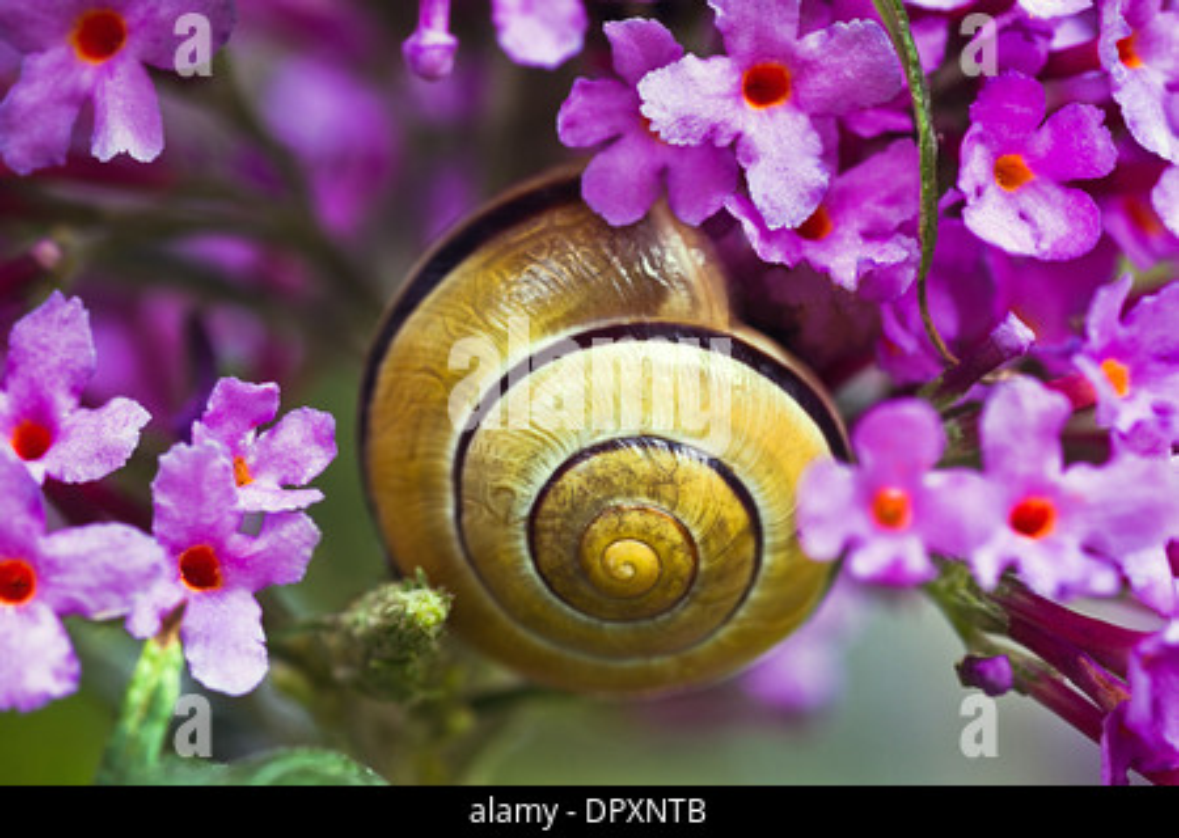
Q: How wide is the snail shell near <593, 446>, for grasping purposes? Use a full sentence.
A: The snail shell near <593, 446> is approximately 2.1cm in width.
Q: I want to know how far the purple flower near <218, 566> is from the camera. Use a full sentence.
A: The estimated depth of the purple flower near <218, 566> from the camera is 8.6cm.
Q: What's the camera depth reading for the green stem near <145, 710>? Use a full sentence.
A: From the lens, the green stem near <145, 710> is about 8.6cm away.
